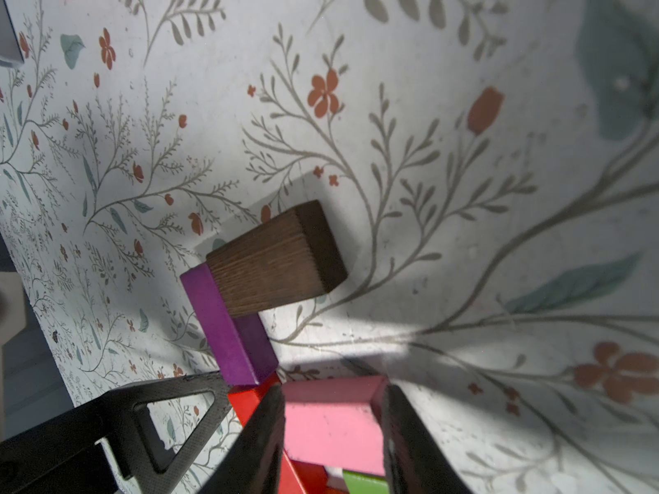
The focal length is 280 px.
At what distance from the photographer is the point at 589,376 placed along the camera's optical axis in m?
0.068

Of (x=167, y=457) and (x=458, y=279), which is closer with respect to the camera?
(x=458, y=279)

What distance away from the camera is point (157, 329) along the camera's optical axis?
8.18 inches

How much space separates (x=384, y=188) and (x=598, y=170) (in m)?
0.049

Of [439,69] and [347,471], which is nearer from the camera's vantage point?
[439,69]

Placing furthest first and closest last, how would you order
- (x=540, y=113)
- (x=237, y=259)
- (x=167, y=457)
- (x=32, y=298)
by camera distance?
1. (x=32, y=298)
2. (x=167, y=457)
3. (x=237, y=259)
4. (x=540, y=113)

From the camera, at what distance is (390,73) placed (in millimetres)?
74

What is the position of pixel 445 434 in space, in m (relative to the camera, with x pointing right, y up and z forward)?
(0.040, -0.060, 0.096)

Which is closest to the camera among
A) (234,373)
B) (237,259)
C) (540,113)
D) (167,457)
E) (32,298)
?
(540,113)

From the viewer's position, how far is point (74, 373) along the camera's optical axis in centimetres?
42.7

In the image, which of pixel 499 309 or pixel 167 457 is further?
pixel 167 457

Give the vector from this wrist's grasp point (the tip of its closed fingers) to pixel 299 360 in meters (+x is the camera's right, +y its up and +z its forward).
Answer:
(-0.017, 0.001, 0.032)

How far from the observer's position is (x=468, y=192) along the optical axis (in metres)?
0.072

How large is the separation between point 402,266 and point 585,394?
5.4 centimetres

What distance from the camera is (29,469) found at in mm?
119

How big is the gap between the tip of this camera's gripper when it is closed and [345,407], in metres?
0.004

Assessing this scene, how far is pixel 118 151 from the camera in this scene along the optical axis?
0.554ft

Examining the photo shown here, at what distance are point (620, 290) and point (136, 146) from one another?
206 millimetres

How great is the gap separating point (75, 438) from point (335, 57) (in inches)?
7.71

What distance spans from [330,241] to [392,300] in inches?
1.10

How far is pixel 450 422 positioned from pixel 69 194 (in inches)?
11.88

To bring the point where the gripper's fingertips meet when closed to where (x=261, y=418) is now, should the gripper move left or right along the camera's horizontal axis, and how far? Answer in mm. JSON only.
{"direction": "left", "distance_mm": 22}

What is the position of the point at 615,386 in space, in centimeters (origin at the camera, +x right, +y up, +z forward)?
(6.9, -3.1, 6.5)

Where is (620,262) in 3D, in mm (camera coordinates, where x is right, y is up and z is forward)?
(64, -3, 59)

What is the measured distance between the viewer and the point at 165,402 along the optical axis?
0.240m

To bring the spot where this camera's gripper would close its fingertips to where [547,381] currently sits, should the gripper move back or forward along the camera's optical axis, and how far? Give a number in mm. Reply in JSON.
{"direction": "back", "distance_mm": 23}

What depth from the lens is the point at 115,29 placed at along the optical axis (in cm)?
13.7
